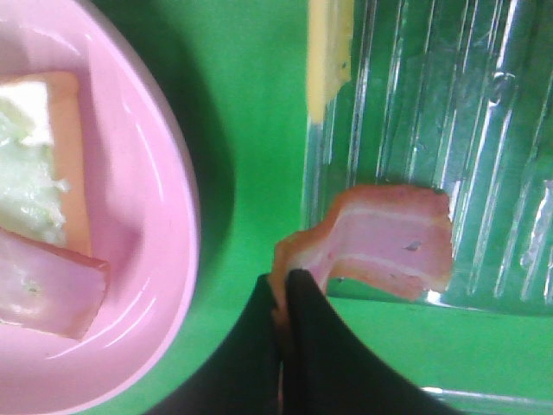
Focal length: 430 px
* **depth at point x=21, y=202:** 15.9 cm
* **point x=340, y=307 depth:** 19.7 cm
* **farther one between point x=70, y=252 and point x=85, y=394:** point x=85, y=394
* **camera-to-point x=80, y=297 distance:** 17.3 cm
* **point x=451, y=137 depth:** 16.6 cm
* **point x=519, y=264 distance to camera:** 18.2 cm
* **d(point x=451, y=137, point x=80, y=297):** 15.8 cm
